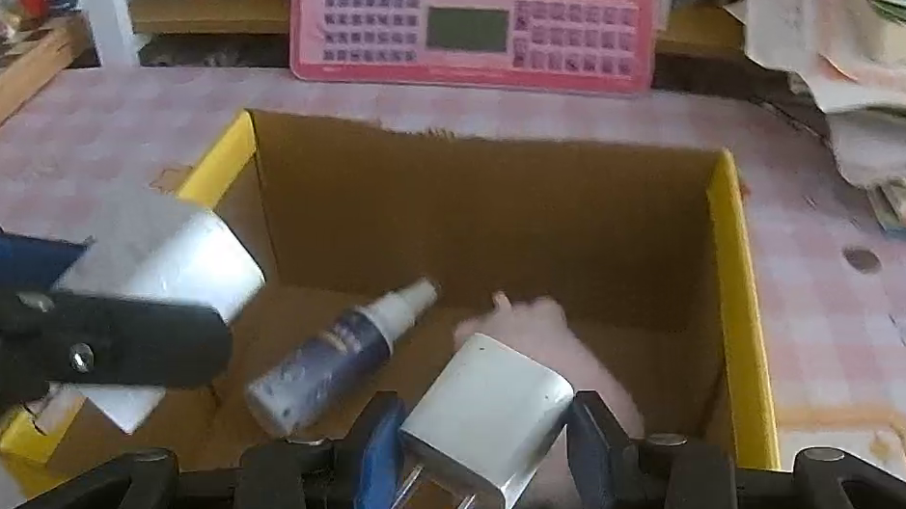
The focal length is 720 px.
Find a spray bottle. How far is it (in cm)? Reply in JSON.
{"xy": [343, 358], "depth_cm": 33.7}
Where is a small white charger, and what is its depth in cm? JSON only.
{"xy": [492, 430], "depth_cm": 13.2}
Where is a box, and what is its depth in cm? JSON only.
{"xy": [743, 290], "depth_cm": 24.9}
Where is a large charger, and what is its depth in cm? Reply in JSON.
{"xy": [169, 261], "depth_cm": 14.9}
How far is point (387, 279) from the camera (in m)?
0.399
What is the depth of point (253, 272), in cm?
16.5
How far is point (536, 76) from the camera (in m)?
0.604
